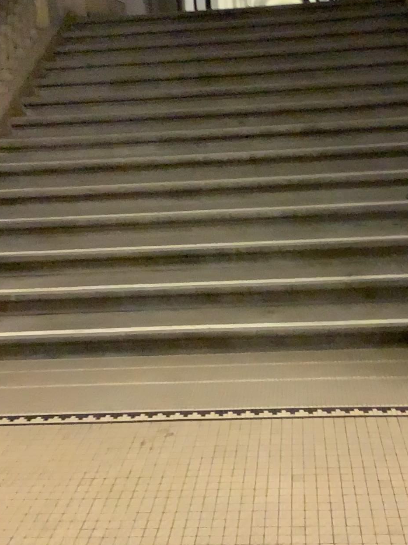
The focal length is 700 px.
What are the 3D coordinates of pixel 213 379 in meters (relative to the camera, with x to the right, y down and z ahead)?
(0.05, 0.53, 3.53)

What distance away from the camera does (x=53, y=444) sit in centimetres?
299

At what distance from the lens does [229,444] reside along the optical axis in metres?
2.89

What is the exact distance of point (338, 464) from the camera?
2666 millimetres

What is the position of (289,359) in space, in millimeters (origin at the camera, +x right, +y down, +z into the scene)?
(449, 456, 3699)

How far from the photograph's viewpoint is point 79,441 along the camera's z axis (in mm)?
2995

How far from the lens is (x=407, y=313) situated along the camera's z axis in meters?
3.78

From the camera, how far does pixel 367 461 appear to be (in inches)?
105

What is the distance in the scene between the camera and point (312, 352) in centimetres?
377

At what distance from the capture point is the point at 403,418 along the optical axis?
2.96m

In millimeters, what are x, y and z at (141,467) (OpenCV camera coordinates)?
(-239, 751, 2781)

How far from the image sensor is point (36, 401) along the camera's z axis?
11.3 feet
